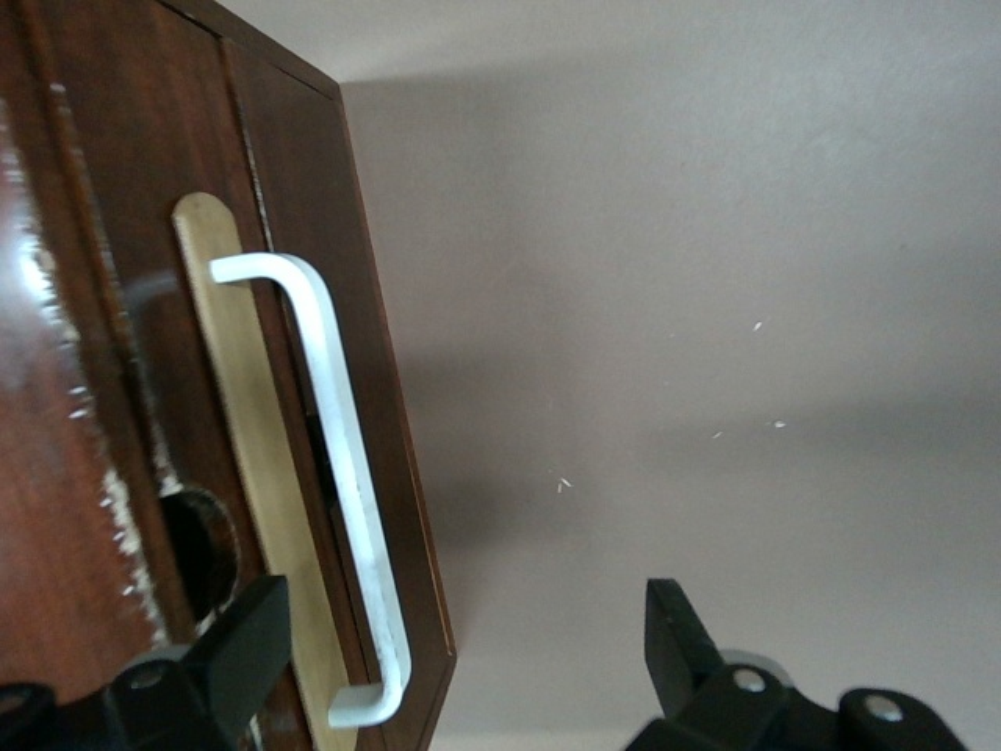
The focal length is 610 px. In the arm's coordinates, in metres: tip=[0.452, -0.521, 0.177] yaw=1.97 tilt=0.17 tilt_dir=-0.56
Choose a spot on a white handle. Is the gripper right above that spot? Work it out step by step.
White handle: pixel (360, 704)
Going straight down, the gripper lands at: (533, 430)
Error right in the picture ≈ -0.047 m
Error up in the picture ≈ -0.059 m
Picture right, in the arm's axes = (cos(yaw), sin(yaw)) = (cos(1.97), sin(1.97)) = (-0.389, 0.921)
Picture up, in the arm's axes = (-sin(yaw), cos(yaw)) = (-0.921, -0.389)
Move = error right × picture right + error up × picture up = -0.047 × (-0.389, 0.921) + (-0.059) × (-0.921, -0.389) = (0.073, -0.020) m
New position = tip + move = (0.452, -0.521) + (0.073, -0.020) = (0.525, -0.541) m
Length of the move = √(0.073² + (-0.020)²) = 0.076 m
Lined up (within 0.02 m)? 0.076 ≥ 0.02, so no
